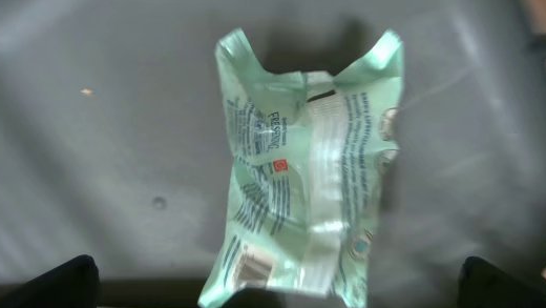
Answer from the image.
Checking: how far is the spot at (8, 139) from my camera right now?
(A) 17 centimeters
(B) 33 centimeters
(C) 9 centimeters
A
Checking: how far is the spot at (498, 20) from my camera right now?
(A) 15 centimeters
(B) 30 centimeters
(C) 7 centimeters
A
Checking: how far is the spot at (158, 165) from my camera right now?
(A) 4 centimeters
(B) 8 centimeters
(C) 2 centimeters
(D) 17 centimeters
D
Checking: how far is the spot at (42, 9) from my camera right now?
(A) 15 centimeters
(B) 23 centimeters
A
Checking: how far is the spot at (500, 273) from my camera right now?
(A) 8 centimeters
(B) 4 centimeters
A
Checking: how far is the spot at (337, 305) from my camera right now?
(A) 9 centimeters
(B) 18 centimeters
B
